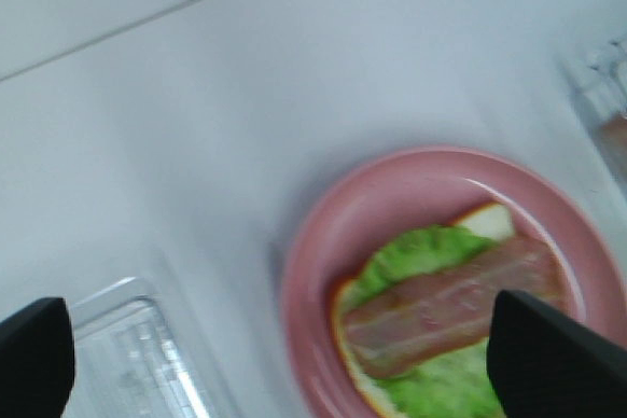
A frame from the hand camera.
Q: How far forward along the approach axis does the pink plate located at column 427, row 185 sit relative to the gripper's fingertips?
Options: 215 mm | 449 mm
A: 215 mm
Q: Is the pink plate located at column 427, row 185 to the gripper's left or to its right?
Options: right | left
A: right
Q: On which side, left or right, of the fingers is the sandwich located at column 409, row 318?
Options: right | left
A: right
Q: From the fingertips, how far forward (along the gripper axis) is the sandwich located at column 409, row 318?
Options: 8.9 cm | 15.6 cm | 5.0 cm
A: 15.6 cm
